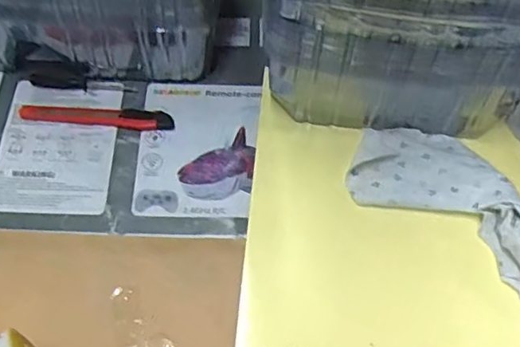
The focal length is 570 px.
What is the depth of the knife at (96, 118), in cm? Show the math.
Edges: (17, 112), (175, 122)
Real size across the line of sight ≈ 12.9 cm
Size in pixels = √((175 - 17)² + (122 - 112)²) = 158 px
Distance = focal length · real size / size in pixels = 570 · 12.9 / 158 = 46.5 cm
